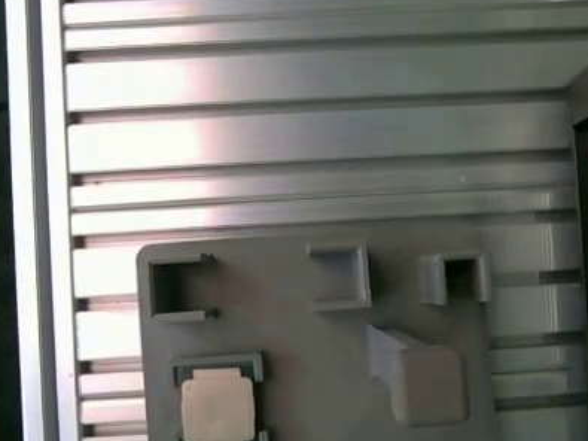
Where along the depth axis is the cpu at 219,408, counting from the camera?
34.7 cm.
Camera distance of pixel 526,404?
36.7 cm.
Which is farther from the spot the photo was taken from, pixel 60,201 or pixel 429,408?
Pixel 60,201.
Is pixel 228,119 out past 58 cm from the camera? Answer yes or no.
No.
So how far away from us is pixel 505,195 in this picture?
38.1 cm.
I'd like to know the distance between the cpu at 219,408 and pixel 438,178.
19.9 cm.
